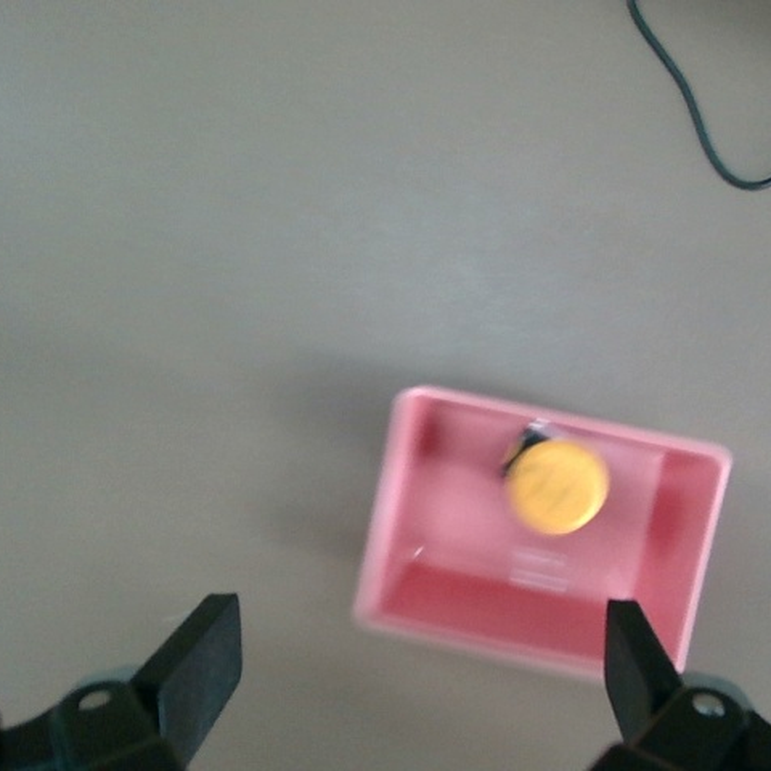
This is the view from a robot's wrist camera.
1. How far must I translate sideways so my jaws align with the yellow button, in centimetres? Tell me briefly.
Roughly 4.7 cm to the right.
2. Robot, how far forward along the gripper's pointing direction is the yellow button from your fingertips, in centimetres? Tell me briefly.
It's 9.3 cm.
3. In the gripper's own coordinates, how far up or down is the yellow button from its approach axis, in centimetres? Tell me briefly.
Approximately 1.0 cm up.
